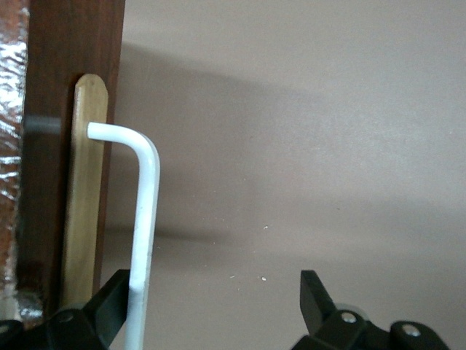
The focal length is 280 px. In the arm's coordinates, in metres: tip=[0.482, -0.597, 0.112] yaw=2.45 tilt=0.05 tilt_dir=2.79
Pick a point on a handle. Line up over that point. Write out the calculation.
Handle: at (143, 241)
Spot straight below the gripper: (219, 230)
Offset right in the picture ≈ -0.031 m
Offset up in the picture ≈ 0.036 m (measured in the arm's xy plane; from this camera angle, the point appears below the landing spot)
Picture right, in the arm's axes = (cos(yaw), sin(yaw)) = (cos(2.45), sin(2.45)) = (-0.770, 0.638)
Picture up, in the arm's axes = (-sin(yaw), cos(yaw)) = (-0.638, -0.770)
Move = offset right × picture right + offset up × picture up = -0.031 × (-0.770, 0.638) + 0.036 × (-0.638, -0.770) = (0.001, -0.047) m
Target = tip + move = (0.482, -0.597) + (0.001, -0.047) = (0.483, -0.644) m
Length of the move = √(0.001² + (-0.047)²) = 0.047 m
Lined up already (within 0.02 m)? 0.047 ≥ 0.02, so no
